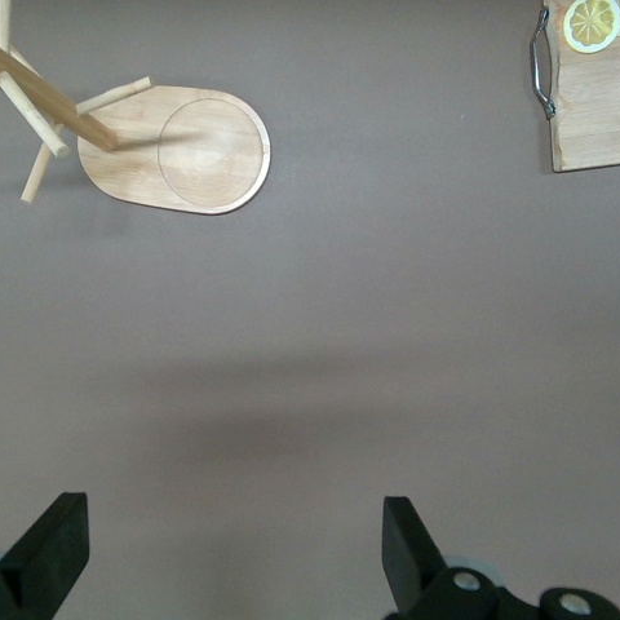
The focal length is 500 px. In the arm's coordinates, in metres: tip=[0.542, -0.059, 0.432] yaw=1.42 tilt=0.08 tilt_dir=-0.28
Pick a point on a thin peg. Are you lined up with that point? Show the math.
Thin peg: pixel (8, 84)
Spot straight below the gripper: (263, 308)
Gap right in the image ≈ -0.157 m
Gap up in the image ≈ 0.188 m
Image right, in the arm's axes = (cos(yaw), sin(yaw)) = (cos(1.42), sin(1.42)) = (0.150, 0.989)
Image up, in the arm's axes = (-sin(yaw), cos(yaw)) = (-0.989, 0.150)
Move = gap right × image right + gap up × image up = -0.157 × (0.150, 0.989) + 0.188 × (-0.989, 0.150) = (-0.209, -0.127) m
Goal = tip + move = (0.542, -0.059) + (-0.209, -0.127) = (0.333, -0.186) m
Distance to move = √((-0.209)² + (-0.127)²) = 0.245 m
Lined up (within 0.02 m)? 0.245 ≥ 0.02, so no
